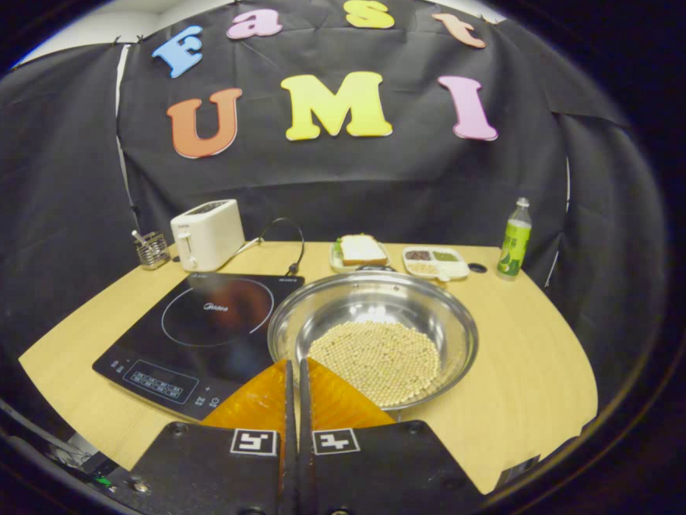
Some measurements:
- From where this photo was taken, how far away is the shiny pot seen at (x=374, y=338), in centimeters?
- 36.1 cm
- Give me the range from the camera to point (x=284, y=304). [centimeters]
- 35.3 cm
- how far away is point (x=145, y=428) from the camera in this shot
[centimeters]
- 16.9 cm
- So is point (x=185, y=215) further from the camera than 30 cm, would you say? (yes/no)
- yes
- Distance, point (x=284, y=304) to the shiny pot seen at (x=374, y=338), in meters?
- 0.148 m
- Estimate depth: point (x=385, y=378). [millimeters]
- 292 mm
